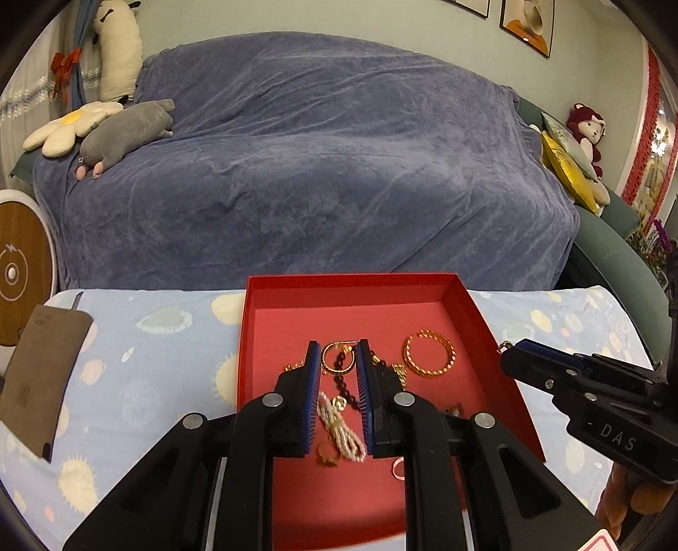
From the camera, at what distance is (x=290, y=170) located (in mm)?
623

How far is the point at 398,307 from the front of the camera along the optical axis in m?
0.311

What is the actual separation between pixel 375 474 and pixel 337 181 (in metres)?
0.632

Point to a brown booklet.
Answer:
(40, 377)

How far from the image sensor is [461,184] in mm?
719

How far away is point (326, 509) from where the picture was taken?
0.149 m

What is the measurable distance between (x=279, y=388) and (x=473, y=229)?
0.823m

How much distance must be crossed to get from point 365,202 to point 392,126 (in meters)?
0.465

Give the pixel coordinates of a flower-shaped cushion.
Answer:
(68,126)

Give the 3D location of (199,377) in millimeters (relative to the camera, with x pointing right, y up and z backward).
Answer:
(-135, -88, -215)

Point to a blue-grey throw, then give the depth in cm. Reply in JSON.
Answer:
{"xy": [318, 148], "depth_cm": 70.0}

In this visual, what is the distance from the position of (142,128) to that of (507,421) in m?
1.206

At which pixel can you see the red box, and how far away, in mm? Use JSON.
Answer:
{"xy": [476, 317], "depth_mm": 259}

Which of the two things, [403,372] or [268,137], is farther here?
[268,137]

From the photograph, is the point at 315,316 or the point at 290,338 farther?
the point at 315,316

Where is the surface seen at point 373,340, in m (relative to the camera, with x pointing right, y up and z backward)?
(0.035, -0.059, -0.274)

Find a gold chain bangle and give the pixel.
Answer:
[430, 354]

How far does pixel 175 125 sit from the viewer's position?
0.806 metres

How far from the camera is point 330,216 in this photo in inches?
26.65

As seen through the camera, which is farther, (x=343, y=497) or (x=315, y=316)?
(x=315, y=316)

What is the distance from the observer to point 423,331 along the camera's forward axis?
0.930 feet

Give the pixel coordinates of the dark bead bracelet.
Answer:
[341,382]

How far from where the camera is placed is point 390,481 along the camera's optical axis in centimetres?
17.1
